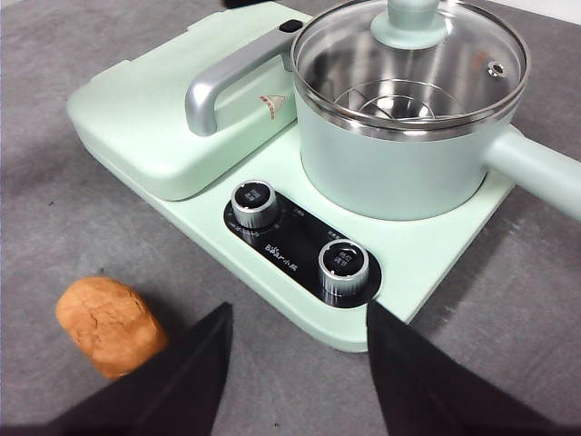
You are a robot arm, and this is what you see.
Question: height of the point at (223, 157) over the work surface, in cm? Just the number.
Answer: 7.4

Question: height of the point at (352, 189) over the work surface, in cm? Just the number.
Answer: 8.1

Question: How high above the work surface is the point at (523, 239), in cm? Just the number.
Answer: 0.0

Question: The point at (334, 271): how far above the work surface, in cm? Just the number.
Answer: 7.3

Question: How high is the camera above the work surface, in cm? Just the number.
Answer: 30.3

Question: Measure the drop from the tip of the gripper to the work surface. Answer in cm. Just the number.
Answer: 18.8

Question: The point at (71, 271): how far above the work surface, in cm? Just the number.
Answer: 0.0

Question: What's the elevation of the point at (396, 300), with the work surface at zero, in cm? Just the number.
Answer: 5.5

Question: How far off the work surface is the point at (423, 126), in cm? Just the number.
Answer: 14.5

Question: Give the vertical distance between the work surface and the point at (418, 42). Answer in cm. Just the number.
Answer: 15.9

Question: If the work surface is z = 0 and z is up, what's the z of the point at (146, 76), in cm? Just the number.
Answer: 9.0

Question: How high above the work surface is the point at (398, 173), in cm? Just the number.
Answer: 10.7

